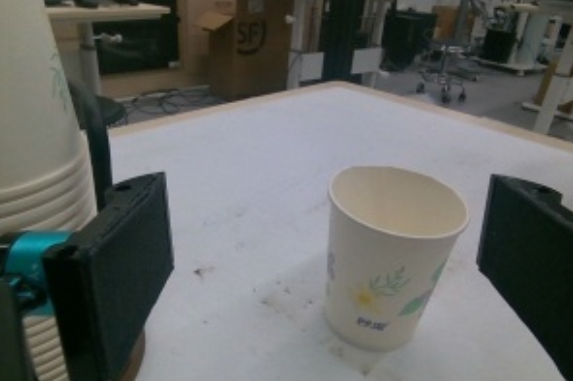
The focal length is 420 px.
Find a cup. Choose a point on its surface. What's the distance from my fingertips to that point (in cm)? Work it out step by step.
Where the fingertips would meet: pixel (327, 216), depth ≈ 11.2 cm
Cup: pixel (392, 252), depth ≈ 18.3 cm
Forward = object depth − fingertip depth = 18.3 − 11.2 = 7.1 cm
Right of the fingertips ≈ 3.5 cm
Down from the fingertips ≈ 2.0 cm
Total distance = √(forward² + right² + down²) = √(7.1² + 3.5² + 2.0²) = 8.2 cm
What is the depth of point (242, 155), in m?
0.436
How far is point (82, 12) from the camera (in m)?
1.311
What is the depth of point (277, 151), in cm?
45.3
